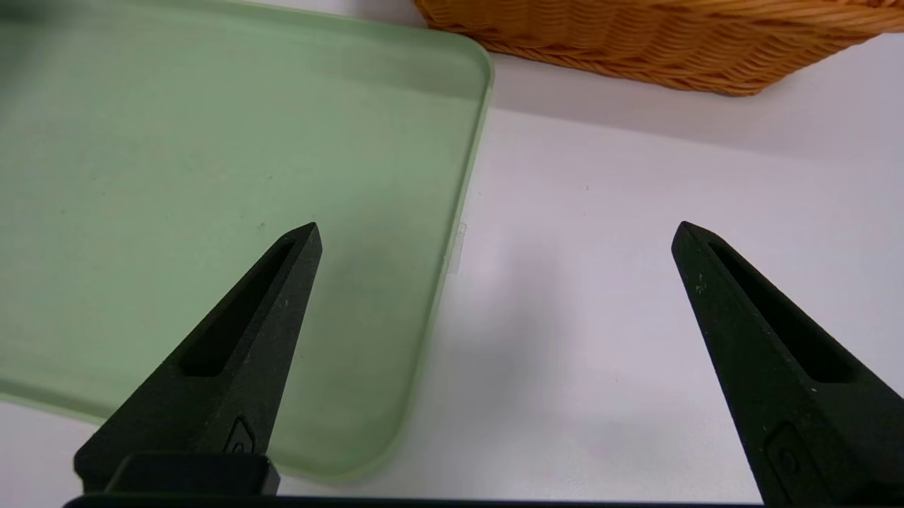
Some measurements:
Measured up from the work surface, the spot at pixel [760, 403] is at 14.5 centimetres.
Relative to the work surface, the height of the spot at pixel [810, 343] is 15.0 centimetres.
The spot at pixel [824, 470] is 15.8 centimetres above the work surface.
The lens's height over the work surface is 23.1 centimetres.
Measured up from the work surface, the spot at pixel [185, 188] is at 0.0 centimetres.
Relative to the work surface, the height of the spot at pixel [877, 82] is 0.0 centimetres.
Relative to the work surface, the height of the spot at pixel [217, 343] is 15.0 centimetres.
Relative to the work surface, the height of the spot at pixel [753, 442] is 14.1 centimetres.
